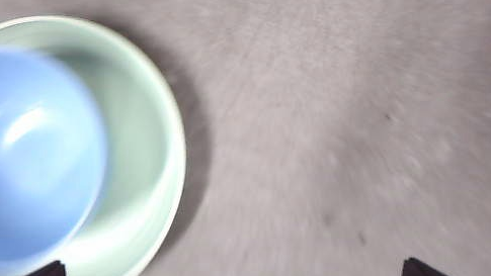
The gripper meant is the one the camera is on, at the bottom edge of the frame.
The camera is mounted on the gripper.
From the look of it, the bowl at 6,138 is 31.7 cm from the camera.
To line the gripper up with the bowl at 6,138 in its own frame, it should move 15.7 cm left and 2.5 cm down.
